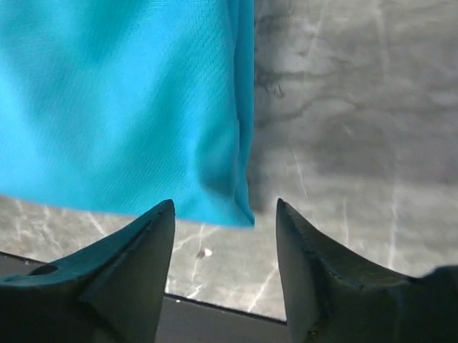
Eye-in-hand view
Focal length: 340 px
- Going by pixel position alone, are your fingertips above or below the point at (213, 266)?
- Above.
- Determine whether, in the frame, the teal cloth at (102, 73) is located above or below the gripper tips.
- Above.
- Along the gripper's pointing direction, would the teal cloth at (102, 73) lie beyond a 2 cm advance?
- Yes.
